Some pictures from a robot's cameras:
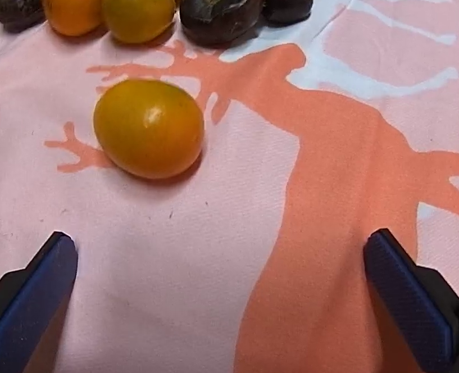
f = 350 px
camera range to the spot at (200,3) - 15 cm
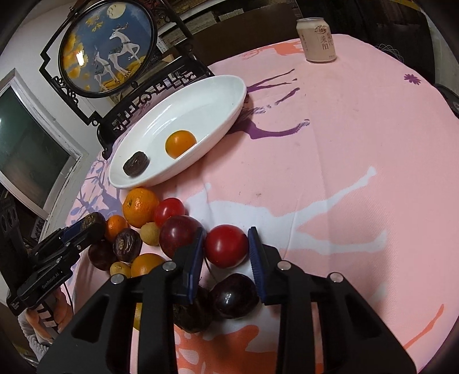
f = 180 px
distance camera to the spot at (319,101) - 17 cm
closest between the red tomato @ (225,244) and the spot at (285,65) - the red tomato @ (225,244)
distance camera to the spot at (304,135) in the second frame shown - 16 cm
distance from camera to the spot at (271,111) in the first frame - 14 cm
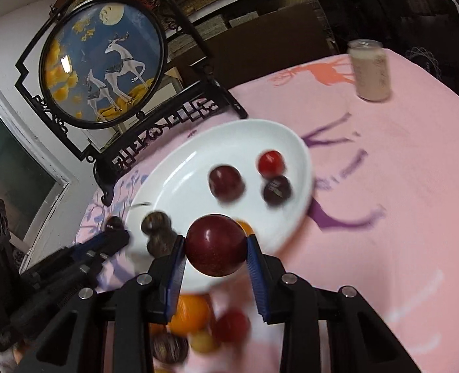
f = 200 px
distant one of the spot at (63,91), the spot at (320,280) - the spot at (63,91)
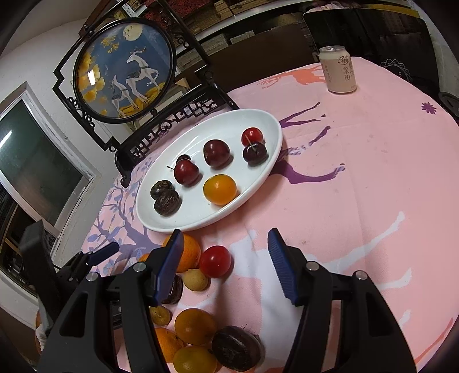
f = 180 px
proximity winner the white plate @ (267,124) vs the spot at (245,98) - the white plate @ (267,124)
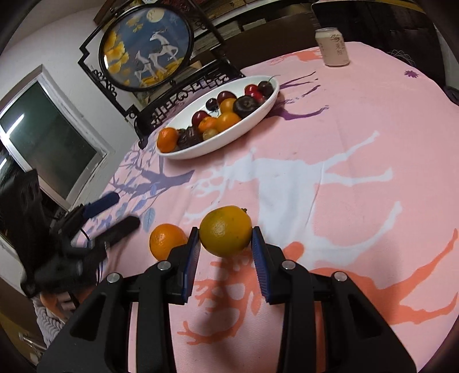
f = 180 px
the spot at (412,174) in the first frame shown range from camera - 13 cm
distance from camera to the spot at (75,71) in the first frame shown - 15 cm
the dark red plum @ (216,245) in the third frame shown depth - 11 cm
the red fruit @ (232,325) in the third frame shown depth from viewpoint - 13 cm
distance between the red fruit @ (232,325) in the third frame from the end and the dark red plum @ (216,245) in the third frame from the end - 8 cm
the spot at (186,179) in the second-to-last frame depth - 25 cm
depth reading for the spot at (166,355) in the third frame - 13 cm
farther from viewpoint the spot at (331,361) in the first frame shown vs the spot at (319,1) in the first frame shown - the spot at (319,1) in the first frame shown
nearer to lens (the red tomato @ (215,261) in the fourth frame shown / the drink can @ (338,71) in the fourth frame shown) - the red tomato
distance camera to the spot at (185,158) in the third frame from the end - 33 cm
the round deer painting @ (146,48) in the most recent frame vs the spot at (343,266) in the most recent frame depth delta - 27 cm
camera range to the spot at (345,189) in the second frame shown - 11 cm
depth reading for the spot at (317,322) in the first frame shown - 10 cm
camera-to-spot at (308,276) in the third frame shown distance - 15 cm
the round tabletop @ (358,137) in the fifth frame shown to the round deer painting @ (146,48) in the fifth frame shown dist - 57 cm
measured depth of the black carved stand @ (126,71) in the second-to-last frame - 33 cm
